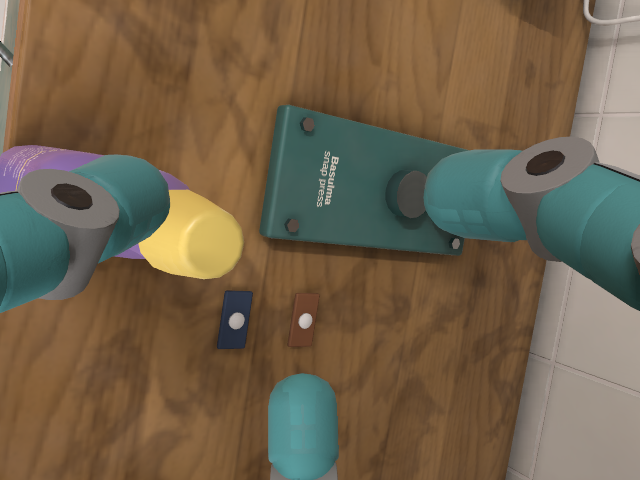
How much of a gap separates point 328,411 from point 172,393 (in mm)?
332

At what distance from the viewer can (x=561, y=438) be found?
0.71 metres

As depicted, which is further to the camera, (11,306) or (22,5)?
(22,5)

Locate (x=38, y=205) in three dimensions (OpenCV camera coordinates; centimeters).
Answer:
(-5.3, -0.7, 11.3)

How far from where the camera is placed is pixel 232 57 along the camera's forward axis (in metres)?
0.47

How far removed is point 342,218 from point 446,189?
1.266 ft

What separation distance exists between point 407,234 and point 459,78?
0.568ft

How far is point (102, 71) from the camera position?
412 mm

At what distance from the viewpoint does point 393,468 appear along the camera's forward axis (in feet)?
2.11

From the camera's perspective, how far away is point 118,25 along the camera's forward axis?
41.4cm

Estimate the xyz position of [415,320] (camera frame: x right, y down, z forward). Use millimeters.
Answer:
(101, 85, 628)

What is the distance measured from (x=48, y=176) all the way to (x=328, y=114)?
1.375ft

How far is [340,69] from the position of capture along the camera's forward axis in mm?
525

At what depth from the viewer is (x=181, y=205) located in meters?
0.21

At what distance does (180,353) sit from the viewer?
0.48m

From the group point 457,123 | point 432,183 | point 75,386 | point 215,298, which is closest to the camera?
point 432,183

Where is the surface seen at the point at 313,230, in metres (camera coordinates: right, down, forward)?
(-0.006, -0.008, 0.513)

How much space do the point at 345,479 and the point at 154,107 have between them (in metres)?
0.41

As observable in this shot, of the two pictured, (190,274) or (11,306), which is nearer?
(11,306)

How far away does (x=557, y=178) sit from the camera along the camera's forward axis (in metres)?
0.12

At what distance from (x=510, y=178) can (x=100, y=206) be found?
0.09 m

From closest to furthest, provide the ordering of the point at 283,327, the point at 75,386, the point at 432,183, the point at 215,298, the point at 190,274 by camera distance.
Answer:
the point at 432,183, the point at 190,274, the point at 75,386, the point at 215,298, the point at 283,327

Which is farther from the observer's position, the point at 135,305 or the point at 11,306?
the point at 135,305
